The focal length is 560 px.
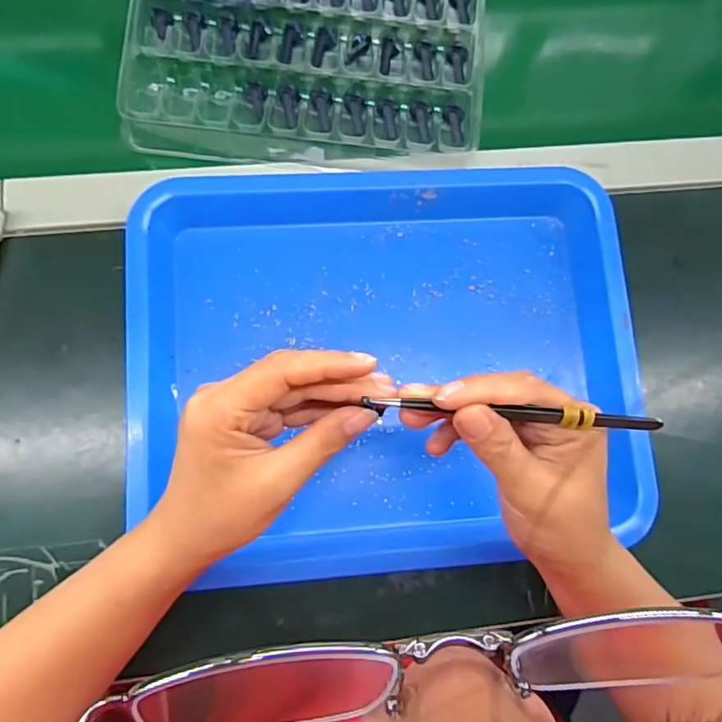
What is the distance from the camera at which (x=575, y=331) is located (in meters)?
0.397

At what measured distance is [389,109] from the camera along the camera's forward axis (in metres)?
0.409

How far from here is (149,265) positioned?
0.369 metres

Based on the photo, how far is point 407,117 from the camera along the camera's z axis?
0.409 meters

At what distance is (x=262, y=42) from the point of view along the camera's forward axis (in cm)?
41.0

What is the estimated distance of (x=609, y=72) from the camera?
976 millimetres

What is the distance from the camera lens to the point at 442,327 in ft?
1.299

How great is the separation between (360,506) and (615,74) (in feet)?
3.135

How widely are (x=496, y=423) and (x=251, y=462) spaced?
0.113m

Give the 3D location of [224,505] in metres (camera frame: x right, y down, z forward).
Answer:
(-0.064, 0.067, 0.258)

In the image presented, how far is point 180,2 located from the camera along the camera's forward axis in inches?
16.03

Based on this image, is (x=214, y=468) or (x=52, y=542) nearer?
(x=214, y=468)

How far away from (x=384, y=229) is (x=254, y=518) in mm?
234

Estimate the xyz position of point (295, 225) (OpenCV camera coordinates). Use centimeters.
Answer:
(-4.7, -9.7, 40.2)

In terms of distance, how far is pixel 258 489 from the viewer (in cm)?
25.8

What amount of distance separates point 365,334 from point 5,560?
0.273m

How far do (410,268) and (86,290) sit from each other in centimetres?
22.8

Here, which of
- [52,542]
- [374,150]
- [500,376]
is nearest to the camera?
[500,376]

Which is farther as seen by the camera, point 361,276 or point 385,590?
point 361,276

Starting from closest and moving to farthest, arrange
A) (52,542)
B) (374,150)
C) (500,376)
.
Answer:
(500,376), (52,542), (374,150)

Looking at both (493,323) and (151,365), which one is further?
(493,323)

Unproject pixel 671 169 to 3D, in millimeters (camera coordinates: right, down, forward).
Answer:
(286, -176, 514)

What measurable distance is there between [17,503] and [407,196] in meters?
0.328
